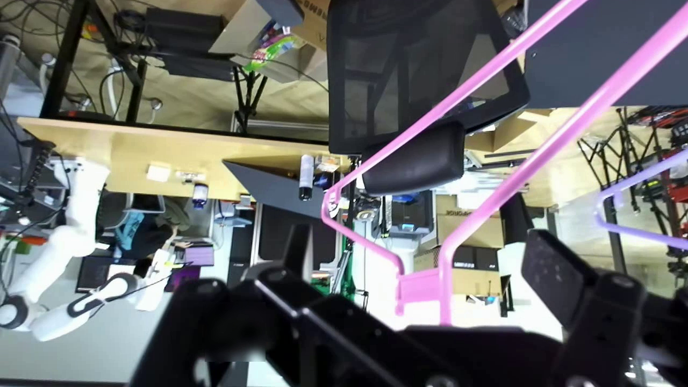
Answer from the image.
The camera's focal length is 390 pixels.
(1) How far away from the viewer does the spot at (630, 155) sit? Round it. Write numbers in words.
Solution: three hundred five centimetres
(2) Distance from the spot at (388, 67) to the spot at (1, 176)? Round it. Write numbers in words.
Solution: two hundred twenty-one centimetres
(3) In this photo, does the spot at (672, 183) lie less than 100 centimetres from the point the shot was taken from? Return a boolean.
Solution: false
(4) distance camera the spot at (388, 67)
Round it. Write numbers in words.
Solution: one hundred four centimetres
